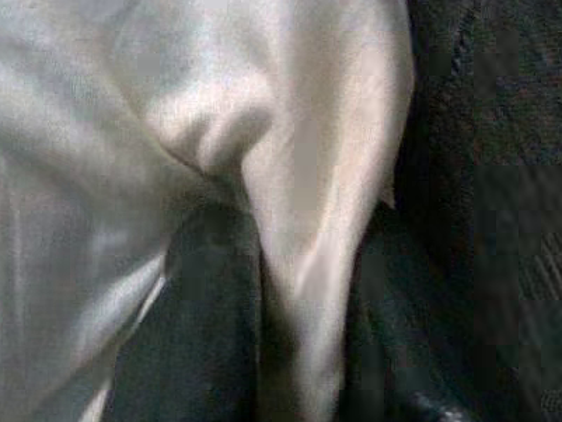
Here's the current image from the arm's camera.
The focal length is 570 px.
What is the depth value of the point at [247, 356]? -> 0.062 m
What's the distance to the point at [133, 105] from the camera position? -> 0.082 m
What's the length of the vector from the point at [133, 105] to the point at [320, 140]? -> 0.028 m
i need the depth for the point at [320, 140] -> 0.076 m
